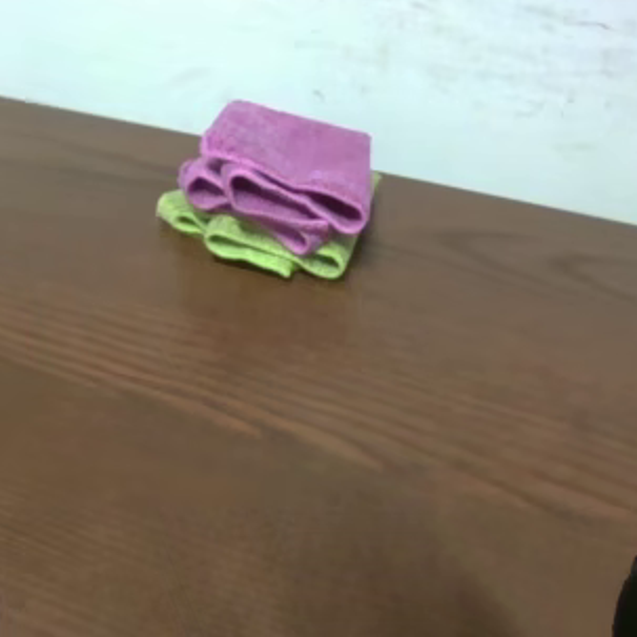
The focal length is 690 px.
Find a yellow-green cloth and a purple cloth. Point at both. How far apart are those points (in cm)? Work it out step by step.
Yellow-green cloth: pixel (236, 240), depth ≈ 44.1 cm
Purple cloth: pixel (282, 175), depth ≈ 41.8 cm
Gap across the image ≈ 4.7 cm
Depth gap = 44.1 - 41.8 = 2.3 cm
Straight-line distance = √(gap across the image² + depth gap²) = √(4.7² + 2.3²) = 5.2 cm
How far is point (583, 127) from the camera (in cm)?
58.0
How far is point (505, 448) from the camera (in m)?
0.347
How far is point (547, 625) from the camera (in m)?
0.270
